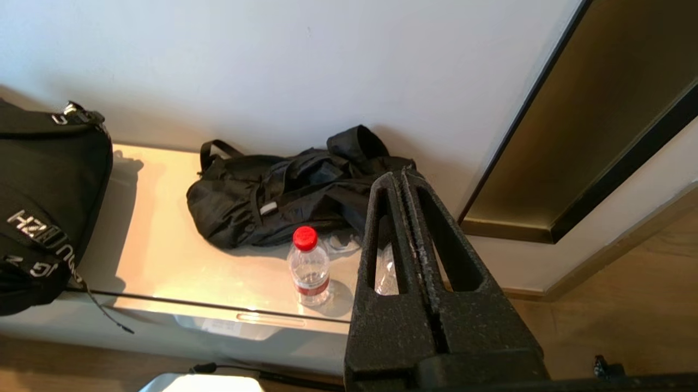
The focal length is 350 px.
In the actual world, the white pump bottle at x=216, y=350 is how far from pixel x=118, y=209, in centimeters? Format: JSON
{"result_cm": null}
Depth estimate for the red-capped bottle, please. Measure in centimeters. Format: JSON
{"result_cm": 49.4}
